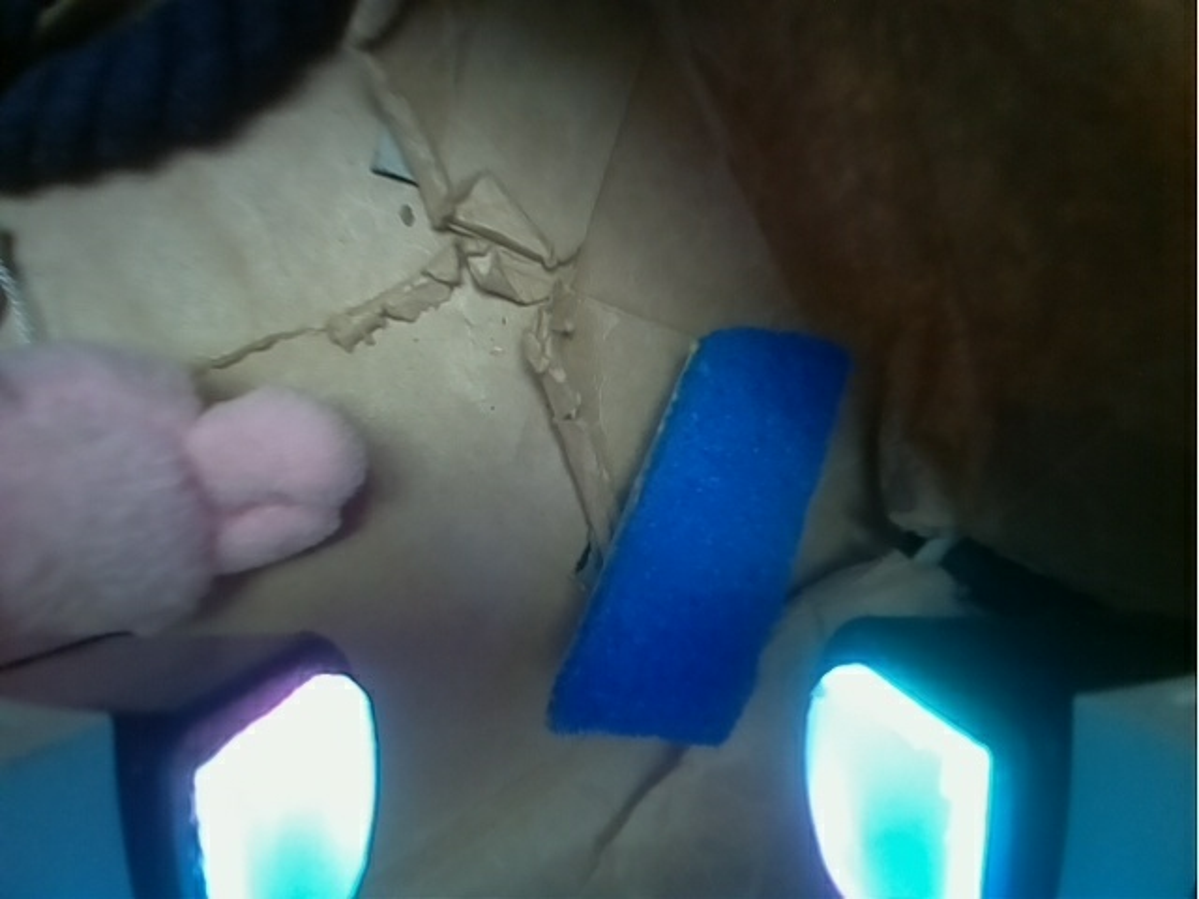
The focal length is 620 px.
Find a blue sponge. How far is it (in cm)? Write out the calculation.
Position in the image: (688, 598)
Endpoints: (633, 735), (797, 335)
Size in pixels = √((797 - 633)² + (735 - 335)²) = 432 px
Actual size ≈ 7.0 cm
Depth = focal length · actual size / size in pixels = 620 · 7.0 / 432 = 10.0 cm
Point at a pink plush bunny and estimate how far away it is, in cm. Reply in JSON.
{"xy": [139, 495], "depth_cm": 7.3}
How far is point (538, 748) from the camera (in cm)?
11.5
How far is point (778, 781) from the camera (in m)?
0.117
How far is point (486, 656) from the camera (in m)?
0.112
